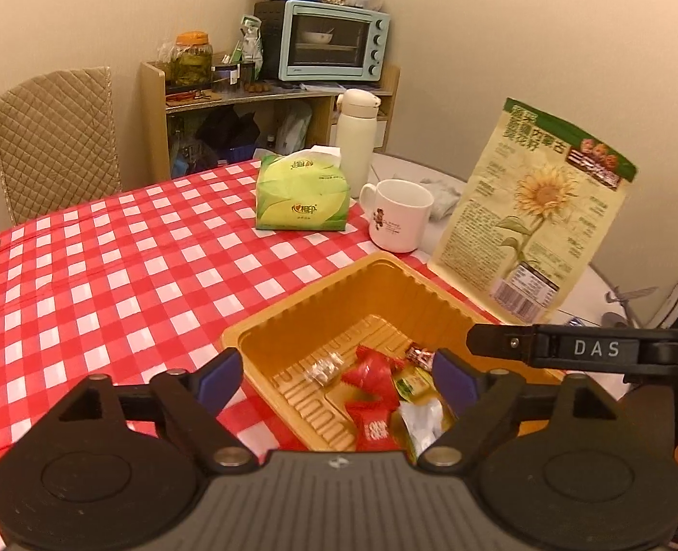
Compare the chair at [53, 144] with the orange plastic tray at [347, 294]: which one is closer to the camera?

The orange plastic tray

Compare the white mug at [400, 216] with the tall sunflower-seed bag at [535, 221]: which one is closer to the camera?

The tall sunflower-seed bag

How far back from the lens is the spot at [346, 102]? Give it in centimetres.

54.0 centimetres

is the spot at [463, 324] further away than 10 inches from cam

Yes

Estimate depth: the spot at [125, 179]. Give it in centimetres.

121.2 centimetres

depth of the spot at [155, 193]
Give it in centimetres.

57.4 centimetres

